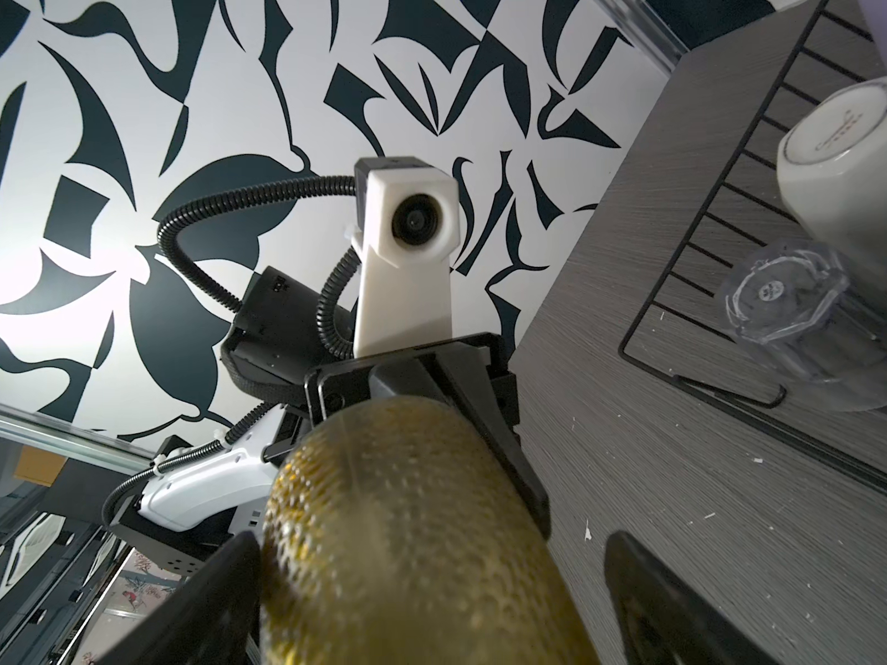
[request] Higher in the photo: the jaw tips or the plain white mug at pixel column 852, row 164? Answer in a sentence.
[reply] In the photo, the plain white mug at pixel column 852, row 164 appears higher than the jaw tips.
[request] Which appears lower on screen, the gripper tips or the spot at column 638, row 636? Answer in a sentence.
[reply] In the picture, the spot at column 638, row 636 appears lower than the gripper tips.
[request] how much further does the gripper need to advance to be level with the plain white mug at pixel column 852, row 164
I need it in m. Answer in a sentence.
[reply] Looking down the gripper's axis, the fingertips are behind the plain white mug at pixel column 852, row 164 by 0.150 m.
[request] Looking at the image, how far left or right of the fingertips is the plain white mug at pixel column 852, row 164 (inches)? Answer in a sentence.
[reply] The sideways correction needed to align the end effector with the plain white mug at pixel column 852, row 164 is 8.5 in right.
